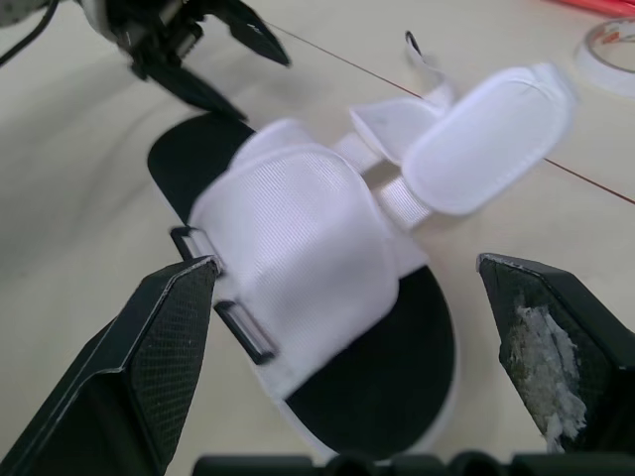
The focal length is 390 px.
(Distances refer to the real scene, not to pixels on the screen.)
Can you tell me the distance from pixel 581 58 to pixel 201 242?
0.319m

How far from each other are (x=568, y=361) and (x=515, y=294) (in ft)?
0.063

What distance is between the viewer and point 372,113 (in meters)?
0.227

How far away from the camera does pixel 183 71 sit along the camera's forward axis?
0.800 feet

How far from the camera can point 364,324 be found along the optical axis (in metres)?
0.164

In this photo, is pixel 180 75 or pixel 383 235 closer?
pixel 383 235

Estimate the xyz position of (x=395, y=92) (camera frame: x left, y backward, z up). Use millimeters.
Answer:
(-62, -301, 117)

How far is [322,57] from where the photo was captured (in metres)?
0.343

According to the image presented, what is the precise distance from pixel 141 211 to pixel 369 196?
17.1 centimetres

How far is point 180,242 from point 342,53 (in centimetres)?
25.8

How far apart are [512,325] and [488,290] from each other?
1.4 centimetres

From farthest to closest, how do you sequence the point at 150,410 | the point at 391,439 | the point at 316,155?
the point at 316,155 > the point at 391,439 > the point at 150,410

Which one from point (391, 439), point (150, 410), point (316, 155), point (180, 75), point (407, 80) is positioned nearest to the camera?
point (150, 410)

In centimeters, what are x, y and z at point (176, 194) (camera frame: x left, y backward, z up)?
(9.0, -24.3, 2.9)

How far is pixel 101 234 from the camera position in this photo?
25.9cm

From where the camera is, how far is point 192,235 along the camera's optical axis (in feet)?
0.573

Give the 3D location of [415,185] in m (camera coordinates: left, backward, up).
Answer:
(-0.045, -0.178, 0.026)

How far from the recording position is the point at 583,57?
29.2 centimetres

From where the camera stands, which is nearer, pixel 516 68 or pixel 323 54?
pixel 516 68

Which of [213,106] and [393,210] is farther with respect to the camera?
[213,106]

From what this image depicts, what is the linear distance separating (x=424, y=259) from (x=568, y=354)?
12.4 cm

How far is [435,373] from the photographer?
159 millimetres

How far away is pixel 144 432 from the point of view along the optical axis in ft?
0.205
